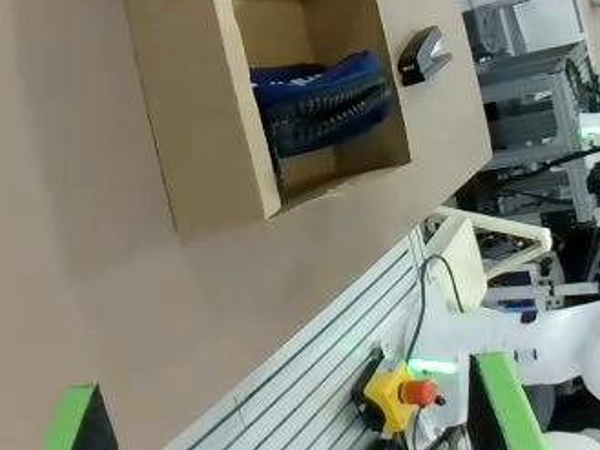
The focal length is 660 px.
est. distance the yellow stop button at pixel (400, 394) to the box at pixel (212, 88) (meters) = 0.600
camera range to the yellow stop button at pixel (400, 394) (meters) = 0.898
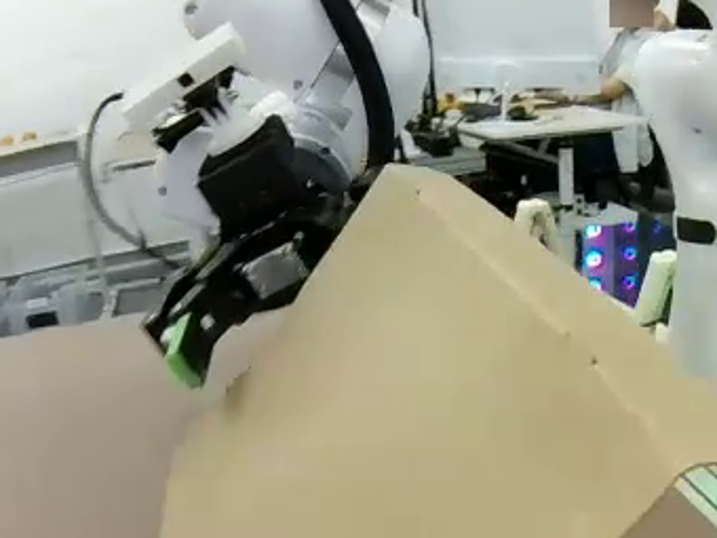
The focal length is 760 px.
est. distance the spot at pixel (509, 87) to the spot at pixel (119, 494) (meters) = 2.214
camera range to the spot at pixel (119, 494) (meters) = 0.485
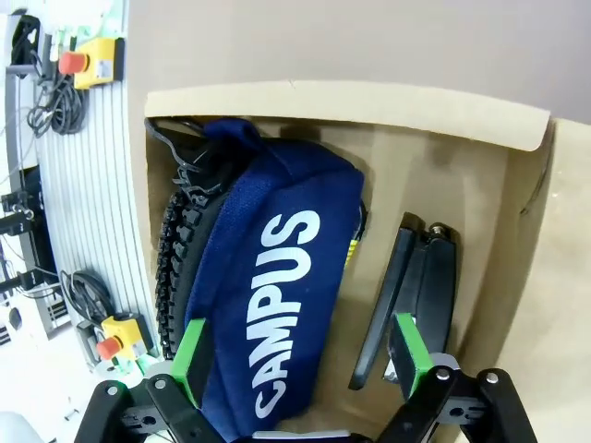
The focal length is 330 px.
est. distance the black stapler at pixel (420, 287) to the navy pouch at pixel (278, 278) (meters) = 0.083
camera range to the black stapler at pixel (420, 287) (meters) = 0.185
